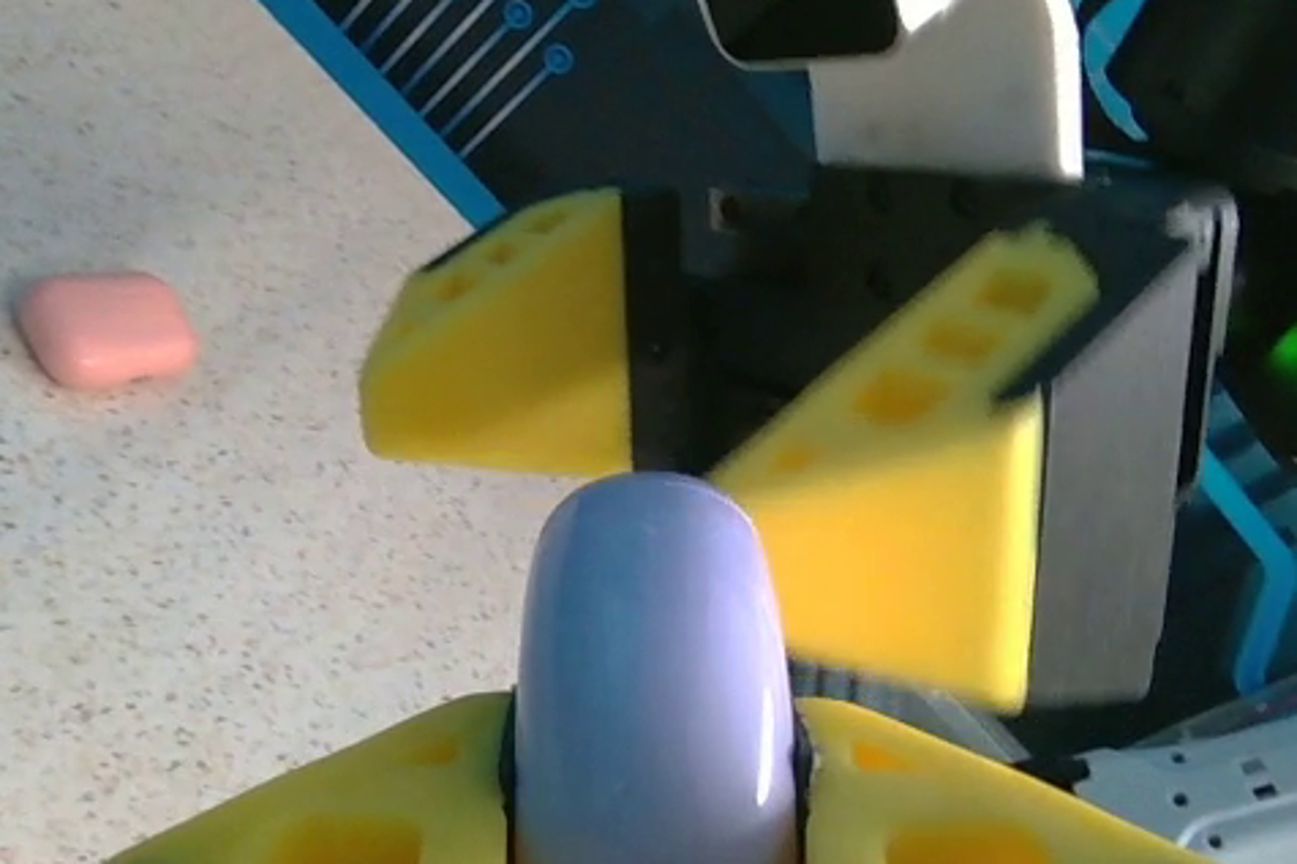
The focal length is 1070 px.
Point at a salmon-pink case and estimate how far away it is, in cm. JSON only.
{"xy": [102, 325], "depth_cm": 37.4}
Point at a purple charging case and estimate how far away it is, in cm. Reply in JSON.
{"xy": [649, 617], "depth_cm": 7.2}
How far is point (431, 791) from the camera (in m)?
0.075
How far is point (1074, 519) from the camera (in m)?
0.116
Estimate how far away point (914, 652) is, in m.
0.114
